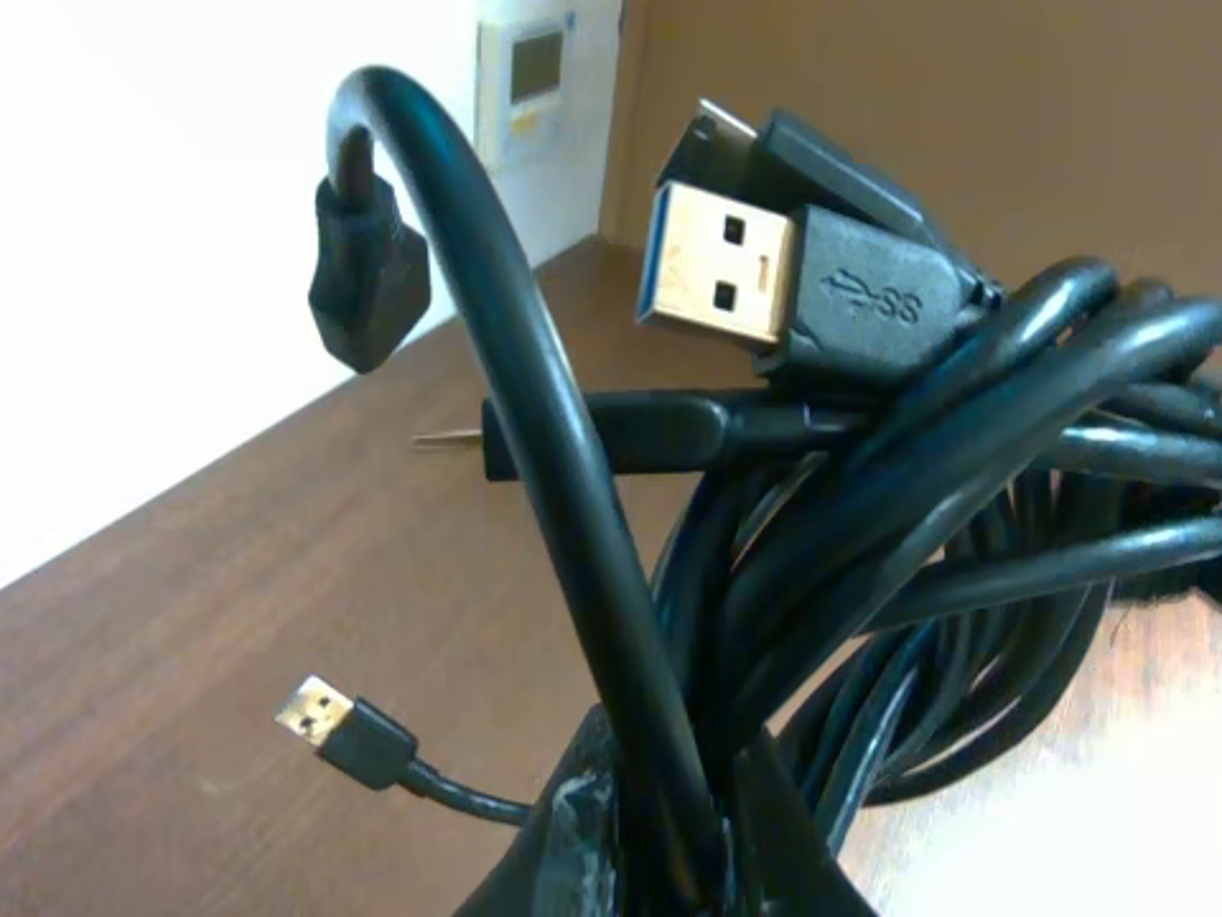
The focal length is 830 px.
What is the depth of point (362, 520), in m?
0.581
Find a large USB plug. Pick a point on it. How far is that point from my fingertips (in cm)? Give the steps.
Where the fingertips would meet: pixel (683, 752), depth ≈ 9.5 cm
Large USB plug: pixel (742, 255), depth ≈ 9.3 cm
Forward = object depth - fingertip depth = 9.3 - 9.5 = -0.2 cm
Right of the fingertips ≈ 0.7 cm
Down from the fingertips ≈ -5.7 cm
Total distance = √(forward² + right² + down²) = √((-0.2)² + 0.7² + (-5.7)²) = 5.7 cm
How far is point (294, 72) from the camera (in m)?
0.528
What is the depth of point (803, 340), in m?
0.093
